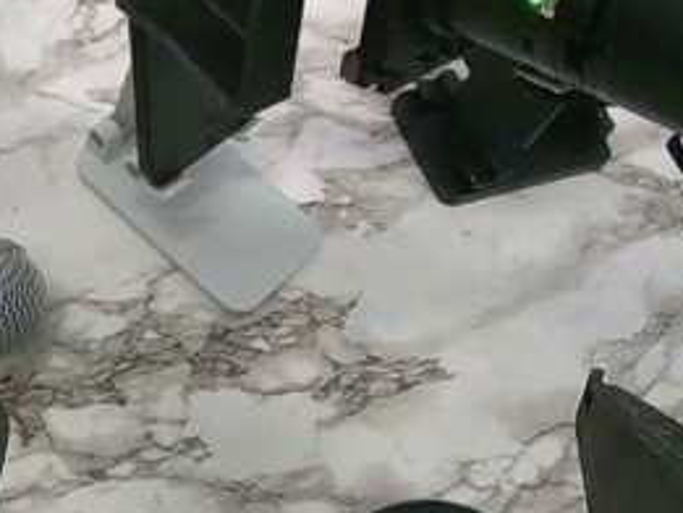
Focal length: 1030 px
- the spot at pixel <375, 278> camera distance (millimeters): 498
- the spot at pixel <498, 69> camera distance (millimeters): 511
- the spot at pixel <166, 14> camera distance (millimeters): 329
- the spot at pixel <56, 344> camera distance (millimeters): 433
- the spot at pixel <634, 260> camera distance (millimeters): 553
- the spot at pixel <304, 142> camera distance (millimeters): 527
